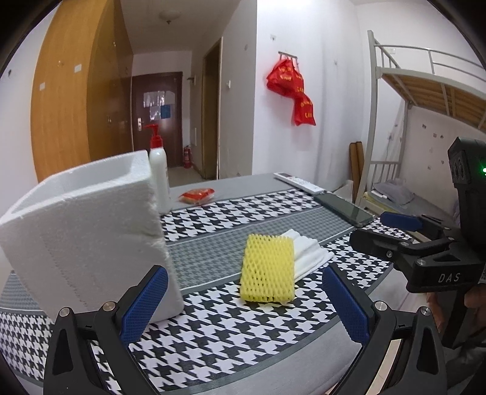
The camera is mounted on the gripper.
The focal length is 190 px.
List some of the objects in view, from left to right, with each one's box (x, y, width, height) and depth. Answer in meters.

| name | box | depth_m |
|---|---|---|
| white pump bottle | [145, 124, 27, 91] | 0.345 |
| red snack packet | [179, 188, 36, 17] | 0.434 |
| red fire extinguisher | [183, 146, 9, 23] | 3.542 |
| yellow foam net | [240, 234, 55, 69] | 0.226 |
| red plastic bag | [267, 58, 37, 40] | 1.126 |
| white remote control | [274, 173, 51, 22] | 0.511 |
| white cloth | [282, 229, 52, 53] | 0.276 |
| red plastic bag | [294, 94, 22, 32] | 1.370 |
| black smartphone | [314, 193, 60, 35] | 0.379 |
| gray pillow | [374, 179, 41, 27] | 1.210 |

